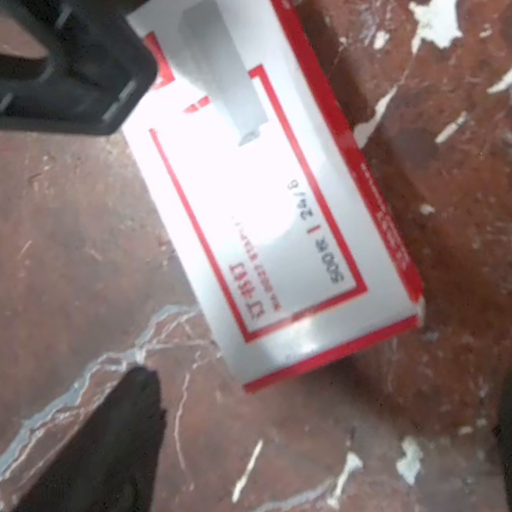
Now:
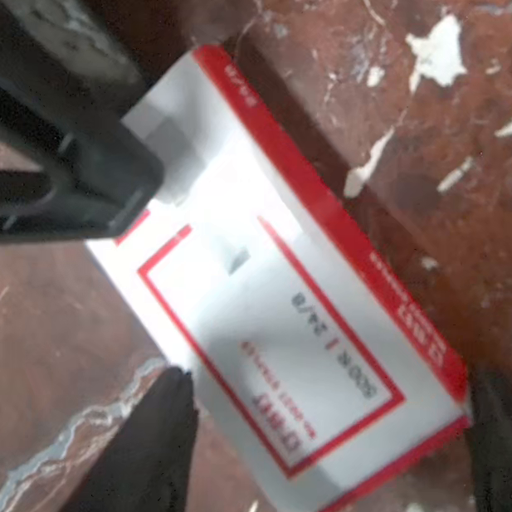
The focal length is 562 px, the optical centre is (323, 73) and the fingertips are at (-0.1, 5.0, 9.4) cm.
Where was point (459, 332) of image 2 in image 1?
[452, 273]
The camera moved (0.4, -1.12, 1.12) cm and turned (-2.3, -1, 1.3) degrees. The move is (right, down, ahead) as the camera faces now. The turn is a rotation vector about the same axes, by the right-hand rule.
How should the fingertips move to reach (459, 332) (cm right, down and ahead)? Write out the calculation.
Match in image 1: (452, 273)
Lens distortion: small
Corrected for the turn = (452, 273) rotated by (2.3, 1, -1.3) degrees = (465, 246)
Parallax in y = 246 - 332 = -86 px
Pixels from centre = 246 - 73 = 173 px
Depth = (focal length * move down - pixels from centre * move ahead) / parallax = (562 * (-1.12) - 173 * 1.12) / (-86) = (-629.44 - 193.76) / (-86) = -823.2 / (-86) = 9.6 cm
Right of the camera ≈ 2.3 cm
Down from the camera ≈ 4.1 cm
Offset = (right, down, depth) - fingertips = (2.3, 4.1, 9.6) - (-0.1, 5.0, 9.4) = (2.4, -0.9, 0.2) cm
Would the fingertips close on that exact spot? maybe
